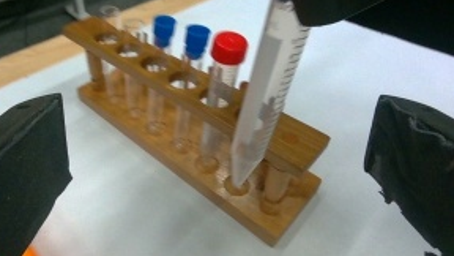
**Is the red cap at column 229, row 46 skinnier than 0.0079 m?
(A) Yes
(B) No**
B

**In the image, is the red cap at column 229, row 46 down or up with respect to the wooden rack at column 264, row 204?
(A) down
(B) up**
B

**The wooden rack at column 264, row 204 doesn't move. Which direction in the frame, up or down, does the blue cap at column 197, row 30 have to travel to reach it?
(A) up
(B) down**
B

